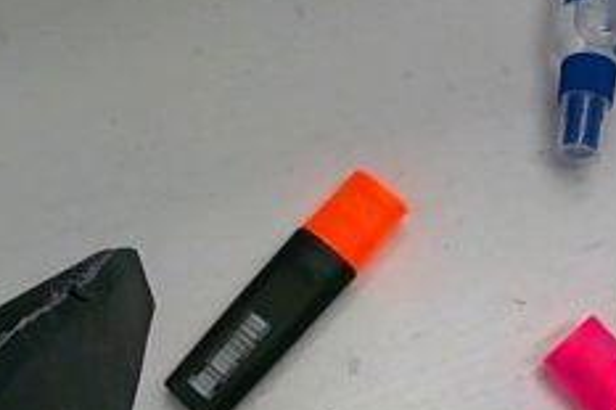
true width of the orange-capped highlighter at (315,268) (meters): 0.025
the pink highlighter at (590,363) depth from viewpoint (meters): 0.362
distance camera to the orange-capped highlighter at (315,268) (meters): 0.367
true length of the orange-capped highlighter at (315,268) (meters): 0.104
